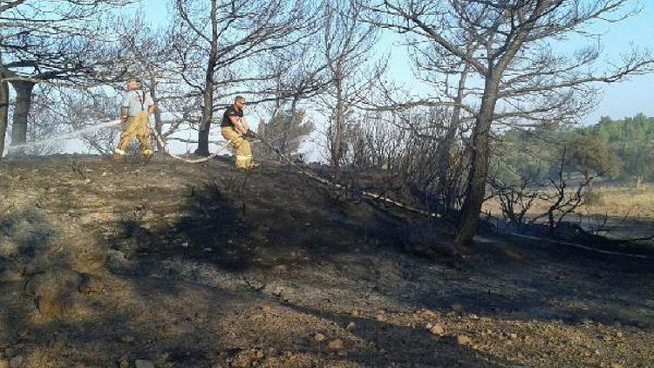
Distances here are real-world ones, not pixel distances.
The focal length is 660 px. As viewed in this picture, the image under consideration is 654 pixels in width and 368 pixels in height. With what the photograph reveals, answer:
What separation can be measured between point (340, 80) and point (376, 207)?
7.42m

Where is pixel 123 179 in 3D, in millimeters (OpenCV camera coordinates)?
(-3283, -77, 10656)

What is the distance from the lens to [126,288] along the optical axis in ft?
19.1

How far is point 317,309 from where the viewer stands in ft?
20.5

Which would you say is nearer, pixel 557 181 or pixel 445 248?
pixel 445 248

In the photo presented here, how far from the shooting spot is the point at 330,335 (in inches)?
195

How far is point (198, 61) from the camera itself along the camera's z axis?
16438mm

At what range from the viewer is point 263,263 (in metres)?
8.12

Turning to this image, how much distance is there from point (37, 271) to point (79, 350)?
209 centimetres

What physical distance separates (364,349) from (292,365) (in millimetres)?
684

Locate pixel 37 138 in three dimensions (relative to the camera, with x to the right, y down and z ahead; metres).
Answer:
(-9.30, -1.47, 21.20)

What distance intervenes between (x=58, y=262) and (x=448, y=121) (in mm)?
9018

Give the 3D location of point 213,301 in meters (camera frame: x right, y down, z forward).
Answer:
(-0.99, 1.02, 5.73)

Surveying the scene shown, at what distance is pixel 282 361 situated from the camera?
4.21m

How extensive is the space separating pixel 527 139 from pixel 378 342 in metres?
13.4

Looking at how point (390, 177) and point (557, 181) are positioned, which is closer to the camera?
point (390, 177)

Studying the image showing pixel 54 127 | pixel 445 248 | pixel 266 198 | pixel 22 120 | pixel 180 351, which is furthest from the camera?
pixel 54 127

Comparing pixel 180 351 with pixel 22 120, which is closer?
pixel 180 351

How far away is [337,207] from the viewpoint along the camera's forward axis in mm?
11039

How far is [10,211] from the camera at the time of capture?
349 inches

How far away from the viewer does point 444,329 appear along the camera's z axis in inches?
213

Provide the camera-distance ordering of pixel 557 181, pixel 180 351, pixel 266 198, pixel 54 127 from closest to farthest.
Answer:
1. pixel 180 351
2. pixel 266 198
3. pixel 54 127
4. pixel 557 181

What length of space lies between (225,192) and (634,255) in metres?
6.40
